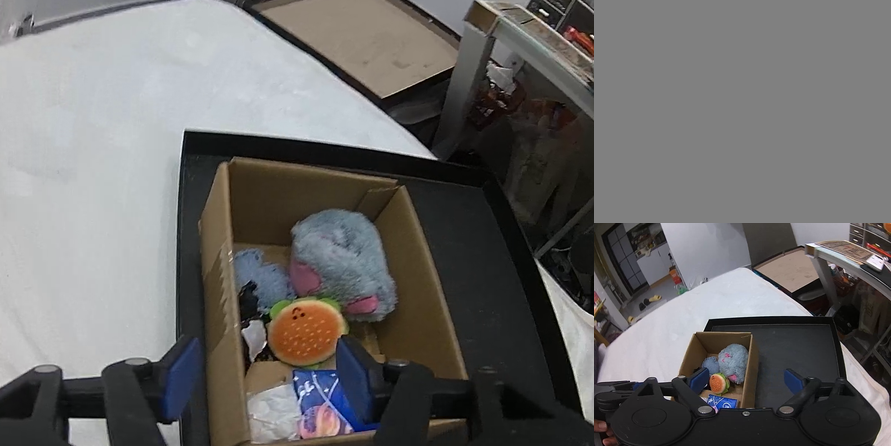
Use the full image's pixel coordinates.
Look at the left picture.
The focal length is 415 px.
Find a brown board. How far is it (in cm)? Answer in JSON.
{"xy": [363, 35], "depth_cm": 75.0}
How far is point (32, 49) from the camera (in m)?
0.516
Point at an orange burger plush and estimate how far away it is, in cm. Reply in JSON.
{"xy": [307, 330], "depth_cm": 29.9}
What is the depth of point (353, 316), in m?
0.320
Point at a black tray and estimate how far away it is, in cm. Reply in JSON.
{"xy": [512, 263], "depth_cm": 46.5}
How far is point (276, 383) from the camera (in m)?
0.303
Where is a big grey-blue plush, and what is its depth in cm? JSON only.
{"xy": [340, 258], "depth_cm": 30.6}
